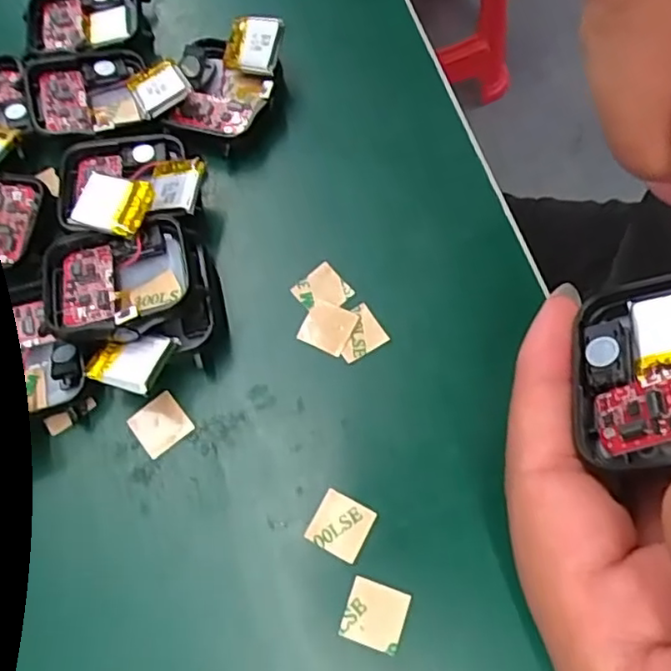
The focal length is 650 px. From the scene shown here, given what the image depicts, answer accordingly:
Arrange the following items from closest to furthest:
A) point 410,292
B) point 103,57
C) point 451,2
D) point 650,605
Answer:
1. point 650,605
2. point 410,292
3. point 103,57
4. point 451,2

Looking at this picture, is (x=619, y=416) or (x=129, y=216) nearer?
(x=619, y=416)

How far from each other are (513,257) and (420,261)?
30mm

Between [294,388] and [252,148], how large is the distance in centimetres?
8.8

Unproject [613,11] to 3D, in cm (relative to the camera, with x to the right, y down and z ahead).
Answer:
(4.7, -5.5, 10.8)

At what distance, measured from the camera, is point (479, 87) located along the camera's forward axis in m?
1.130

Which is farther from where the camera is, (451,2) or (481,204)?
(451,2)

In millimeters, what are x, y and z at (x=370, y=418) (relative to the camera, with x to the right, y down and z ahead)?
(10, 25, 194)

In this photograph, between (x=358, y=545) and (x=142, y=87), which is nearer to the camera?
(x=358, y=545)

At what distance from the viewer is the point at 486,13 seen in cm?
99.4

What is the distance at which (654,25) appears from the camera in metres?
0.108

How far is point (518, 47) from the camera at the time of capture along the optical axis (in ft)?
3.794

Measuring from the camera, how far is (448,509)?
183 millimetres

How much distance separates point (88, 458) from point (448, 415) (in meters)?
0.107

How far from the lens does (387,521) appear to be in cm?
18.3

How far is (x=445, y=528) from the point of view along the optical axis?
182 mm

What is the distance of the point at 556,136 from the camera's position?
1091 millimetres

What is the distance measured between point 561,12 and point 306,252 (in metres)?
1.197

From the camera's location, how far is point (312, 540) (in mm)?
182

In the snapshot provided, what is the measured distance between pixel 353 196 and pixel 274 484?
0.103 meters

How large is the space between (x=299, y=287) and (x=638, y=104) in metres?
0.120

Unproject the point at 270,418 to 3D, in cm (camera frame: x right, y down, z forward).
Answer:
(-1.9, 2.5, 19.7)

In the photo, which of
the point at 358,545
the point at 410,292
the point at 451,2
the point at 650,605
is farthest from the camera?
the point at 451,2
